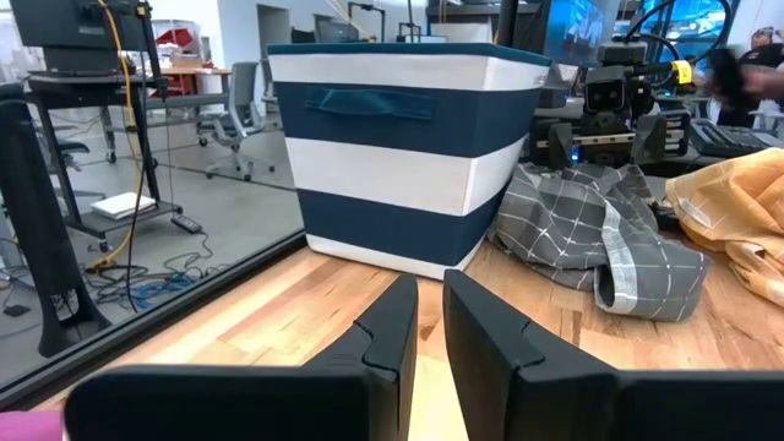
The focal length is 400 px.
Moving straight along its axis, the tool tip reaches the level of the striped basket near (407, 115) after 315 mm.
